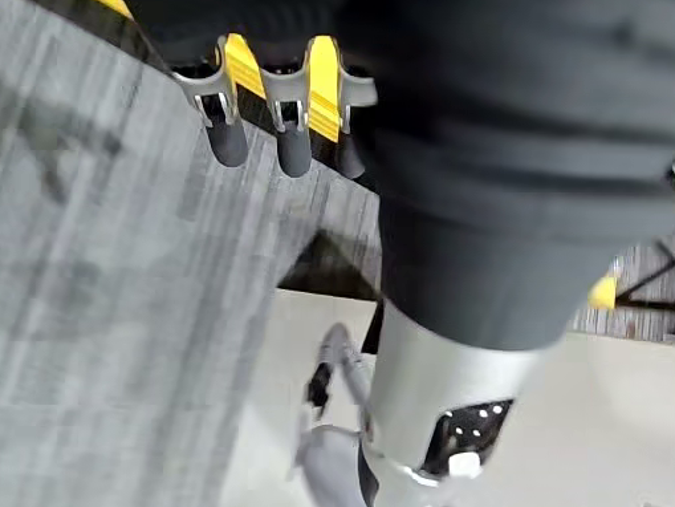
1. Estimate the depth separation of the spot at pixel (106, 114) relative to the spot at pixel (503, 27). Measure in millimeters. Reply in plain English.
The depth of the spot at pixel (106, 114) minus the depth of the spot at pixel (503, 27) comes out to 523 millimetres.
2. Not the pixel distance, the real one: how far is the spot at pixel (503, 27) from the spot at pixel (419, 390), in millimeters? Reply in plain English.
The Euclidean distance from the spot at pixel (503, 27) to the spot at pixel (419, 390) measures 85 millimetres.
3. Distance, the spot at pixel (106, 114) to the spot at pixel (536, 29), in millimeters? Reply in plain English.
The spot at pixel (106, 114) and the spot at pixel (536, 29) are 651 millimetres apart.
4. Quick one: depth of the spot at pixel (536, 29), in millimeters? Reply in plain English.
The spot at pixel (536, 29) appears at a camera distance of 48 millimetres.
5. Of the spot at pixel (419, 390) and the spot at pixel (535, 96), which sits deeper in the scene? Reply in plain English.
Of the spot at pixel (419, 390) and the spot at pixel (535, 96), the one farther from the camera is the spot at pixel (419, 390).
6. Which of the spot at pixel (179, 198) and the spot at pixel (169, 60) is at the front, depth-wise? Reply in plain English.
Of the spot at pixel (179, 198) and the spot at pixel (169, 60), the lower depth value goes to the spot at pixel (169, 60).
